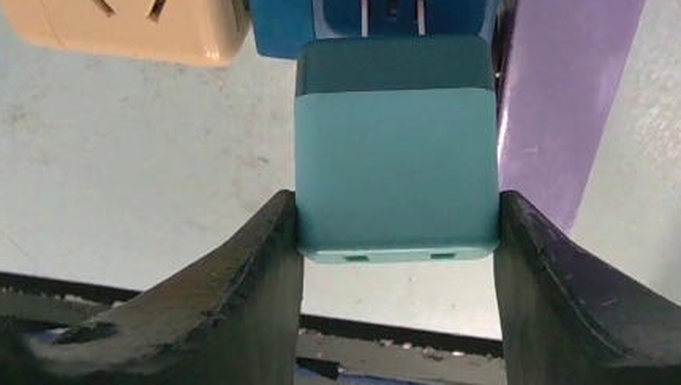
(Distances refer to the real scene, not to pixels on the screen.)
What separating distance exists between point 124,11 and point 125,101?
0.434 feet

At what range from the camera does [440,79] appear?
0.134m

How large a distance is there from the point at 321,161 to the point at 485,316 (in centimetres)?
29.3

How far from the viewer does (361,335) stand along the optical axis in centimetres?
44.0

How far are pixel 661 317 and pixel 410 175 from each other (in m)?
0.063

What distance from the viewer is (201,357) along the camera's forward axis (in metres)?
0.074

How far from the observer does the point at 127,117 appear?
11.52 inches

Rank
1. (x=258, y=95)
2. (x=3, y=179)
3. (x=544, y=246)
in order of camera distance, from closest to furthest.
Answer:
(x=544, y=246)
(x=258, y=95)
(x=3, y=179)

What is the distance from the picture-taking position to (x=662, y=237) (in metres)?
0.318

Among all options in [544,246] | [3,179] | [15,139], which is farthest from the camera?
[3,179]

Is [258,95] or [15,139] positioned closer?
[258,95]

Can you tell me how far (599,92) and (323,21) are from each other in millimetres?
78

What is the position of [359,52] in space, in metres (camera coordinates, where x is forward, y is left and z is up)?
(0.139, -0.004, 0.029)

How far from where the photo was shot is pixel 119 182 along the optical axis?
0.333m

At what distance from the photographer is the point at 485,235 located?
13.2 cm

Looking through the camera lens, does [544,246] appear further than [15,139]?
No

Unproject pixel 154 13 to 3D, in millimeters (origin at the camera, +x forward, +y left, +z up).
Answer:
(159, 43, 42)

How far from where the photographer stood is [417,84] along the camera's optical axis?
0.134 m

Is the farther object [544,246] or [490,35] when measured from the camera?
[490,35]

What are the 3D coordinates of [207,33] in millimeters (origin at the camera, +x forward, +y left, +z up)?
(161, 31, 38)

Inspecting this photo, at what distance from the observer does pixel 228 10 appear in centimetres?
16.0

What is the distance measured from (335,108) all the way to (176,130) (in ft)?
0.573

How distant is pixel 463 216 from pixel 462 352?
330 millimetres
